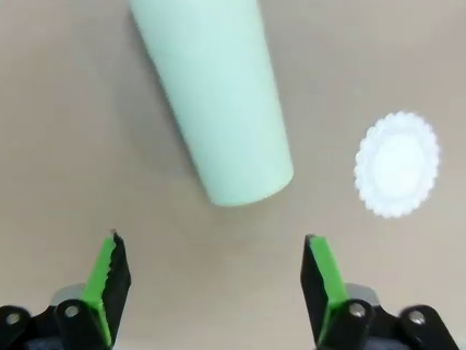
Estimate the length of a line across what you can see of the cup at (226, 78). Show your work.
True span ≈ 7.3 cm
Endpoints: (167, 96), (271, 65)
Span in the image = sqrt((271 - 167)^2 + (96 - 65)^2) = 109 px
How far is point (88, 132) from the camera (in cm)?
30.5
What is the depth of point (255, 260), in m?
0.333
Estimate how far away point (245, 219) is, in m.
0.328
